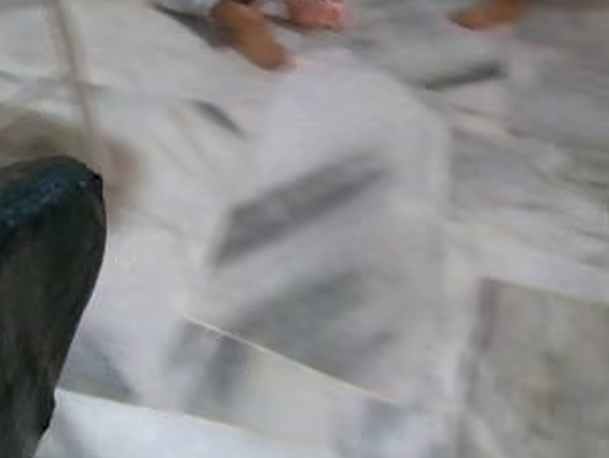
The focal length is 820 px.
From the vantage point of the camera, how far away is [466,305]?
1141mm

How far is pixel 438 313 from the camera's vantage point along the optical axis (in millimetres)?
1125

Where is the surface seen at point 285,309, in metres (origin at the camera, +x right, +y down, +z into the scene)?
(-0.025, 0.104, 1.093)

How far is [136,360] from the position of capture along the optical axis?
1007mm

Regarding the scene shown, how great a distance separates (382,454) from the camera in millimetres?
969

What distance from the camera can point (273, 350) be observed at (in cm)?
104.5

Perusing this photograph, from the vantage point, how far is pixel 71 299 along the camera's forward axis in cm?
9.4

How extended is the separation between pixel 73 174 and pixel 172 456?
88.3 centimetres

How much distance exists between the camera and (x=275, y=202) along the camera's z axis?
1.23 m

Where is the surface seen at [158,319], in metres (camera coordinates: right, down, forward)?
(-0.185, 0.113, 1.051)

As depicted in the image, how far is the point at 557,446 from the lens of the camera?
1009mm

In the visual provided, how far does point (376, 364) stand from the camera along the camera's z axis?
1.05 metres

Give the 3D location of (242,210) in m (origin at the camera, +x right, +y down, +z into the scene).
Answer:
(-0.090, -0.028, 1.206)

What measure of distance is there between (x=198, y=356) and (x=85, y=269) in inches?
37.11
